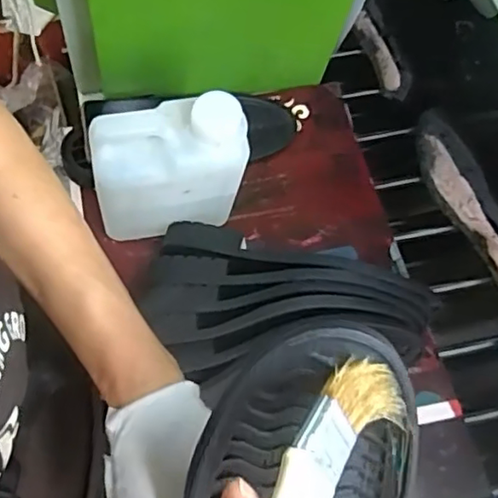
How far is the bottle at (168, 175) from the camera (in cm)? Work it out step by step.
Opposite edges: (93, 179), (250, 149)
Real size ≈ 14.2 cm
Size in pixels = √((250 − 93)² + (179 − 149)²) = 160 px
Focal length ≈ 600 px
Depth = focal length × real size / size in pixels = 600 × 14.2 / 160 = 53.2 cm
